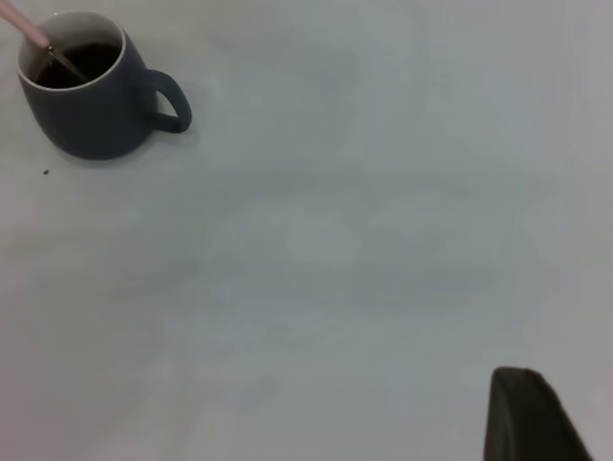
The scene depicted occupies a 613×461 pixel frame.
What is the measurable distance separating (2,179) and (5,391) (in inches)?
6.90

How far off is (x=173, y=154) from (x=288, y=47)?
0.149 metres

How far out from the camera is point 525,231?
0.531 m

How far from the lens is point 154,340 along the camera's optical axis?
1.612 ft

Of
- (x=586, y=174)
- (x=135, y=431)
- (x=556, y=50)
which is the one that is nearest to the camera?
(x=135, y=431)

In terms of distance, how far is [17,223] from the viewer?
1.765 ft

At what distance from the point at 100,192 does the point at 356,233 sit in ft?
0.670

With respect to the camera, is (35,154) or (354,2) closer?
(35,154)

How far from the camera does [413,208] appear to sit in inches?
21.32

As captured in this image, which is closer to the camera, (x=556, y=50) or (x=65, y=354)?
(x=65, y=354)

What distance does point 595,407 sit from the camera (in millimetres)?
467

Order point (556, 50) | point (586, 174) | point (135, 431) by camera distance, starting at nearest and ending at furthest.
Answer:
point (135, 431) < point (586, 174) < point (556, 50)

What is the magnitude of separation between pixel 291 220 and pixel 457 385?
0.567ft

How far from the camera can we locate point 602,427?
18.13 inches

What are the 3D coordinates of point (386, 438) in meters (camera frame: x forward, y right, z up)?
(0.458, 0.053, -0.137)

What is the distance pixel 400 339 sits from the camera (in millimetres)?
490

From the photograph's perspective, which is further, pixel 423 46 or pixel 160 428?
pixel 423 46

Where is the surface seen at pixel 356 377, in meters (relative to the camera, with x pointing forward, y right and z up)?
(0.477, 0.034, -0.101)

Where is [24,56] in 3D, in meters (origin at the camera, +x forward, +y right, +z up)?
(0.526, -0.212, 0.131)

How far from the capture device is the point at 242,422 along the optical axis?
18.25 inches

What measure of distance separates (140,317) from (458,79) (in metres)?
0.334

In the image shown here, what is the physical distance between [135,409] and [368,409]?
157mm

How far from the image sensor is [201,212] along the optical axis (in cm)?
54.1
